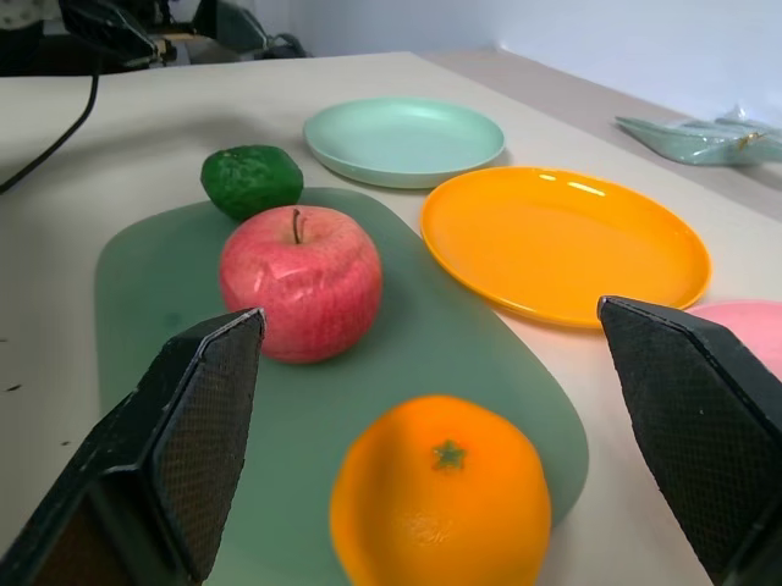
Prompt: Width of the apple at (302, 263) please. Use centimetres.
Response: Approx. 7.6cm

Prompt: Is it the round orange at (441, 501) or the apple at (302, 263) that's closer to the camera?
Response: The round orange

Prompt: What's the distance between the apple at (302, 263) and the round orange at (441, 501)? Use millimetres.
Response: Approx. 116mm

